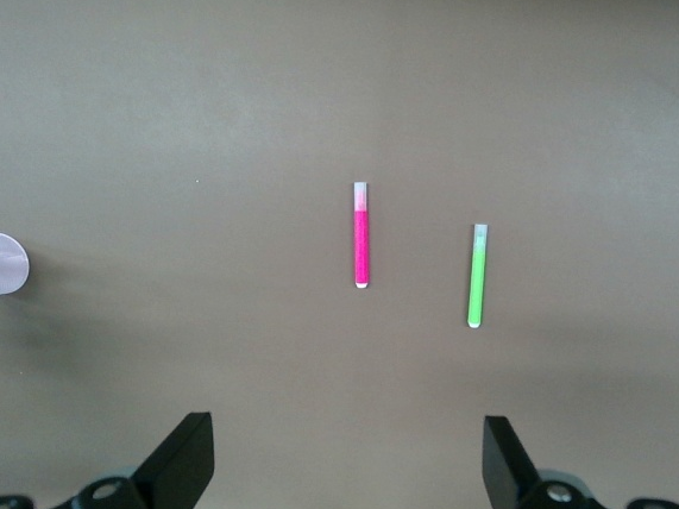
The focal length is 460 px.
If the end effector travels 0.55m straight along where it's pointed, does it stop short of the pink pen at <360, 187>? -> no
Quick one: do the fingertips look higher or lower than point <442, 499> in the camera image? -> higher
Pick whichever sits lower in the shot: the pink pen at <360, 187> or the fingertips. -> the fingertips
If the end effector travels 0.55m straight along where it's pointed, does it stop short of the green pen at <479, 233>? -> no
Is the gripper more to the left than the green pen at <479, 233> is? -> yes
